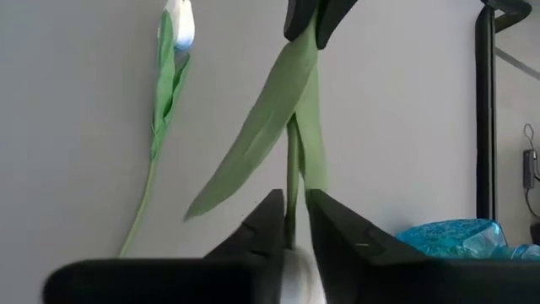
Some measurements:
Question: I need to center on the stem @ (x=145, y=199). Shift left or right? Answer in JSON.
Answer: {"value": "left"}

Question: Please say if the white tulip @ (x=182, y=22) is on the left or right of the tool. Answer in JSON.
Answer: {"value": "left"}

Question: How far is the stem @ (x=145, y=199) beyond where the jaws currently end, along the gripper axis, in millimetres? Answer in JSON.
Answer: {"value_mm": 108}

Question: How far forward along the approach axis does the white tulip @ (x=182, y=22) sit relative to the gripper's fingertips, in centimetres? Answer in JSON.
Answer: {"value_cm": 16.1}

